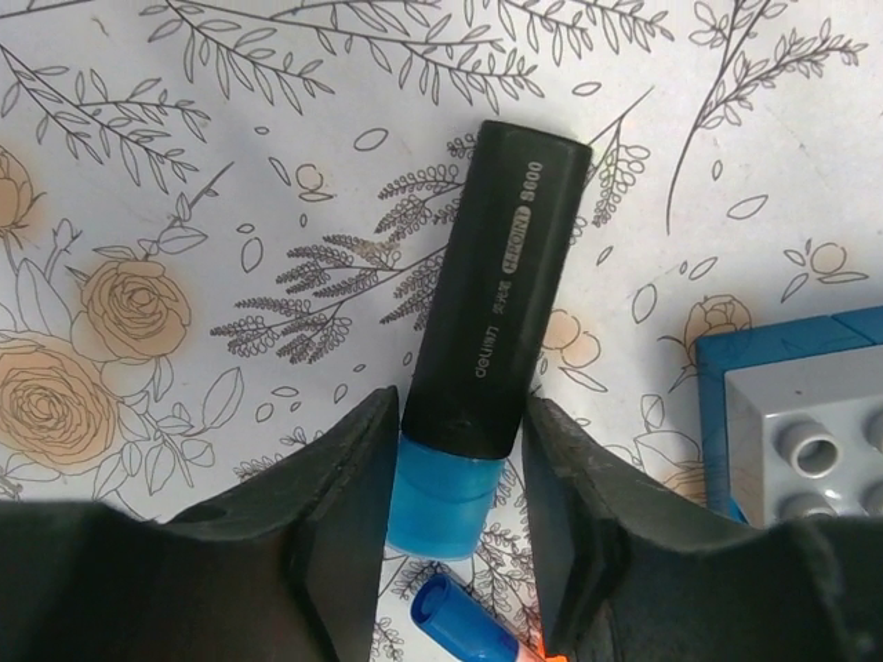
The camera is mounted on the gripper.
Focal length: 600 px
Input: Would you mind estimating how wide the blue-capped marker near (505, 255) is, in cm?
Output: Somewhere near 2.5 cm.
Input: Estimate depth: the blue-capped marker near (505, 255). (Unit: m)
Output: The blue-capped marker near (505, 255) sits about 0.123 m away.
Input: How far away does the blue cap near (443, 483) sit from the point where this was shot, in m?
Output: Somewhere near 0.137 m.
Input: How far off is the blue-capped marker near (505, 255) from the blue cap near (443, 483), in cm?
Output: Somewhere around 5.4 cm.
